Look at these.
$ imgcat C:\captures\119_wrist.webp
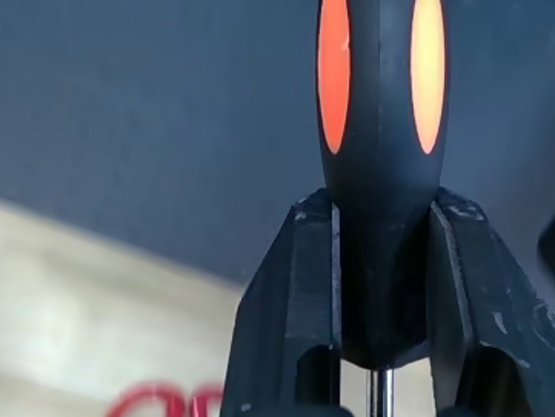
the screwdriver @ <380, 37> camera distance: 10.8 centimetres
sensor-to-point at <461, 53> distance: 28.5 centimetres
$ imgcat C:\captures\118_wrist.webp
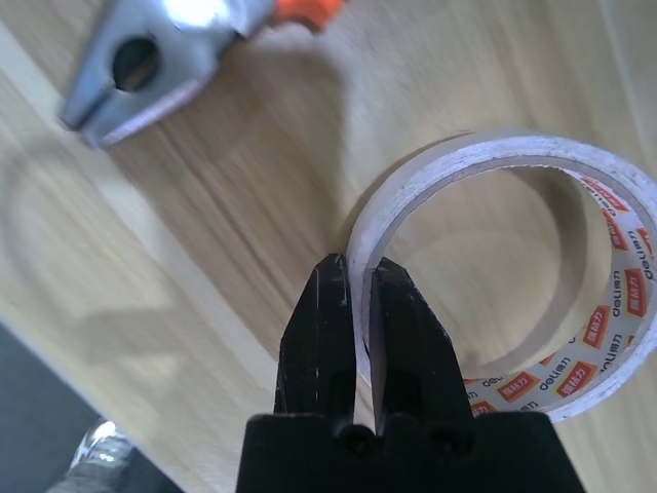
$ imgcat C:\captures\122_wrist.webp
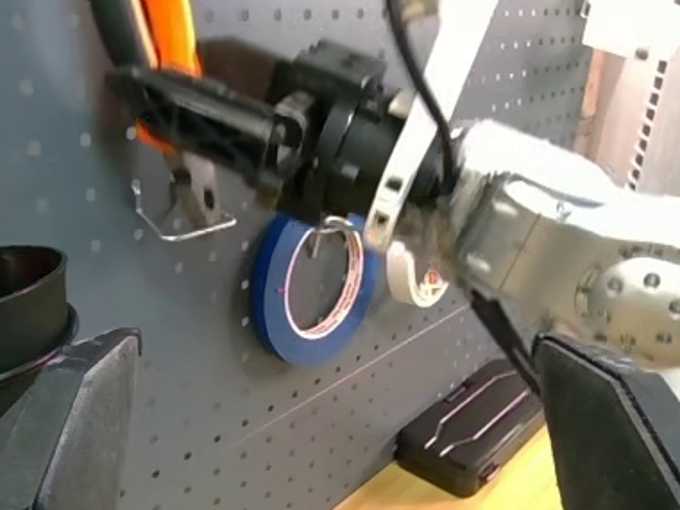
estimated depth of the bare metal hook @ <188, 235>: 35.8 centimetres
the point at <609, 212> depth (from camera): 25.3 centimetres
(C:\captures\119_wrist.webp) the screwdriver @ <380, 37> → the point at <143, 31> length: 21.8 centimetres
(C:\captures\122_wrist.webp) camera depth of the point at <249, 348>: 42.8 centimetres
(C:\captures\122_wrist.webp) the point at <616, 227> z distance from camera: 25.0 centimetres
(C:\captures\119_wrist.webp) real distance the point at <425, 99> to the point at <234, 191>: 26.3 centimetres
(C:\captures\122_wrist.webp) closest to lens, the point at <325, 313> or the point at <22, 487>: The point at <22, 487>
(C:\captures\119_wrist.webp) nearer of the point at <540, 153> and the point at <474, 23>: The point at <474, 23>
